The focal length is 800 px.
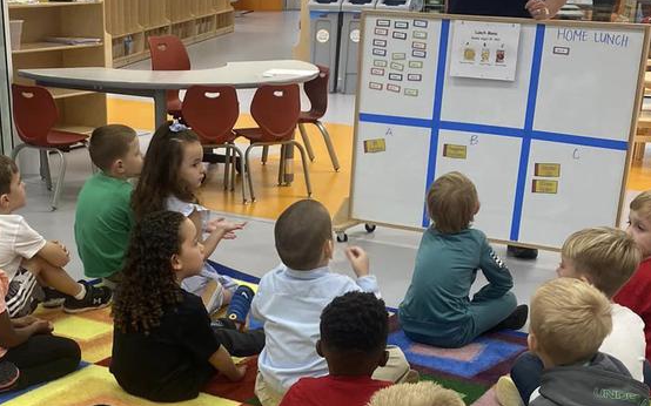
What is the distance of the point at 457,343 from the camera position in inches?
124

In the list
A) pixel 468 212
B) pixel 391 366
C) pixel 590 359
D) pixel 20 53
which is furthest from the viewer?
pixel 20 53

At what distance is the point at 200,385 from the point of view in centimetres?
264

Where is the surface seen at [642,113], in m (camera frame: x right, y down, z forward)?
(2.51, -0.72, 6.54)

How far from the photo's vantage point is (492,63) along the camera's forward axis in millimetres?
3840

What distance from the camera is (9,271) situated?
3033 millimetres

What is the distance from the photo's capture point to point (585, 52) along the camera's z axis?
12.2 feet

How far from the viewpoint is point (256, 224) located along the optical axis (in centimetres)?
455

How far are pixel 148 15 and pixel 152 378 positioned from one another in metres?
8.94

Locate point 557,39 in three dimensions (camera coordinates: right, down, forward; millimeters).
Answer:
(1064, -757, 3733)

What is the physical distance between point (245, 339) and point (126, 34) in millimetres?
7748

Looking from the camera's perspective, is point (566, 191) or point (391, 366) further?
point (566, 191)

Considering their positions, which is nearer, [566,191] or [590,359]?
[590,359]

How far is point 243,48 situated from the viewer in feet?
38.3

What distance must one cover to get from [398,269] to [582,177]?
3.19 ft

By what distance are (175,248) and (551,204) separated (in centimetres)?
222

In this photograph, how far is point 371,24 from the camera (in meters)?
4.03

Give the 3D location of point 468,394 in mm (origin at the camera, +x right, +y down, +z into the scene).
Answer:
(475, 643, 2770)

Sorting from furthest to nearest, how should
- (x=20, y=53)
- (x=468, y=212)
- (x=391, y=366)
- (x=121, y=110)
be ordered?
(x=121, y=110), (x=20, y=53), (x=468, y=212), (x=391, y=366)

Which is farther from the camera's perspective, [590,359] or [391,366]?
[391,366]

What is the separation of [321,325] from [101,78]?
323 cm

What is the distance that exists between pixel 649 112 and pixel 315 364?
503 cm

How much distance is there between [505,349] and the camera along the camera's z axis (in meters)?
3.17
